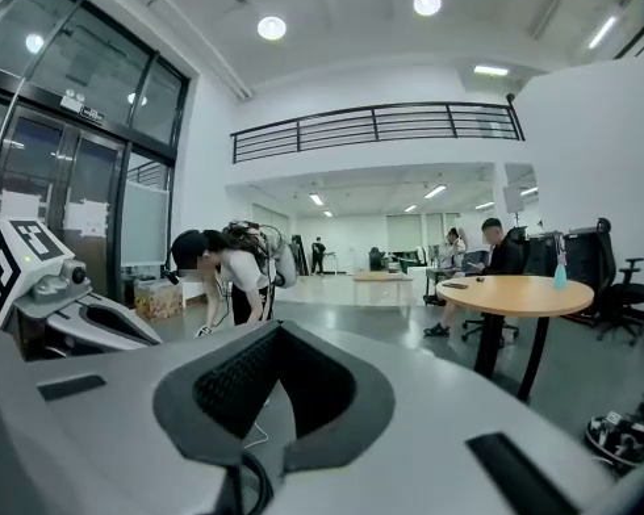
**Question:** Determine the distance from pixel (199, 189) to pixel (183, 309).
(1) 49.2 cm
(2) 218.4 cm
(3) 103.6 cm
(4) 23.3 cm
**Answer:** 2

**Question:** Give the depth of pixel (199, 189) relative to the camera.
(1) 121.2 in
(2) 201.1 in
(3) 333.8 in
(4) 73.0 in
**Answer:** 1

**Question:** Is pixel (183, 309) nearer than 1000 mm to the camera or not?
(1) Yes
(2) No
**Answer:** 2

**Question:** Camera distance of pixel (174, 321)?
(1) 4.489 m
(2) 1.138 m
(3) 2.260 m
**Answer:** 3

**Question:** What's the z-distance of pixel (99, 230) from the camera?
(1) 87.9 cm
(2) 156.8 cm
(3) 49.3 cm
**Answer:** 2

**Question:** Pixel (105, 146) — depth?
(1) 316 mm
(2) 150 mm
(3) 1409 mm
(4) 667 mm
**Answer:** 3

